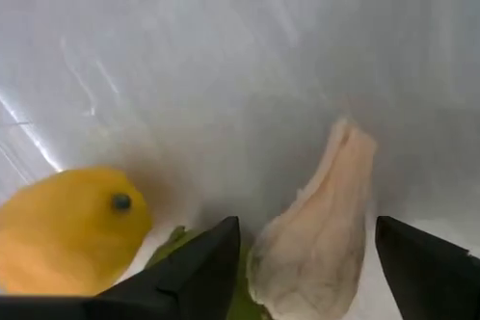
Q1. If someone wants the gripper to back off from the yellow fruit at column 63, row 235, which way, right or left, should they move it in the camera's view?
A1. Right

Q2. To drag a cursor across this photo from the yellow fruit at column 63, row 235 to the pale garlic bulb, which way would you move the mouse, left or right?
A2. Right

